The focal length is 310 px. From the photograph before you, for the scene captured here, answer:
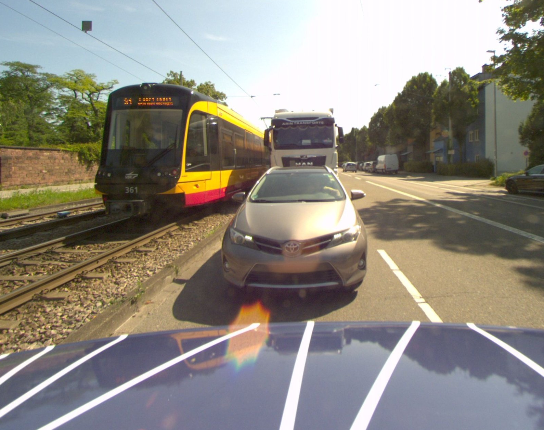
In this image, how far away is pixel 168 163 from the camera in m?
7.33

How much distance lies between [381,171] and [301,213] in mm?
41550

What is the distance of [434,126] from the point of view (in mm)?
36453

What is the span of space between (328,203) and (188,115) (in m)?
4.41

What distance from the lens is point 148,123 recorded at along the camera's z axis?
8738 millimetres

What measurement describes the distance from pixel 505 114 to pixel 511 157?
14.6ft

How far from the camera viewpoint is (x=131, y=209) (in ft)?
24.3

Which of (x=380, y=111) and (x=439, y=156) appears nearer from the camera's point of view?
(x=439, y=156)

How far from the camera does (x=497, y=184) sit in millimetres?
17916

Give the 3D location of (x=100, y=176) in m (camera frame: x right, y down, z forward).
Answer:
(-3.27, -0.79, 6.47)

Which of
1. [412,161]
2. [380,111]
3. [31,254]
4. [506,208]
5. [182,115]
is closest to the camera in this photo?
[31,254]

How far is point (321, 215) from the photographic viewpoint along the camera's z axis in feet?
13.6

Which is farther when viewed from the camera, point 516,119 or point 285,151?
point 516,119

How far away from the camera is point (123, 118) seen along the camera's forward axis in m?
8.37

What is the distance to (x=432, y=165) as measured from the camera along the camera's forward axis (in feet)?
121

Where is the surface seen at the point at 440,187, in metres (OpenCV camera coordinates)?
(10.65, -1.68, 18.34)

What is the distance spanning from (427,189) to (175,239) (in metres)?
14.3

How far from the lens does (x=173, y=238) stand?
25.0 ft

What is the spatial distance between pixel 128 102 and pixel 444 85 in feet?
105

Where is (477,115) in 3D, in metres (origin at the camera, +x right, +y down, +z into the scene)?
(20.03, -9.52, 26.89)

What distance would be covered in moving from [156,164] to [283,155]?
5.21 m

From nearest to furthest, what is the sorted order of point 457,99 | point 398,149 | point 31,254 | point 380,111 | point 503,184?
point 31,254, point 503,184, point 457,99, point 398,149, point 380,111

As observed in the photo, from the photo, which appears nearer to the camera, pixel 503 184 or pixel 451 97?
pixel 503 184
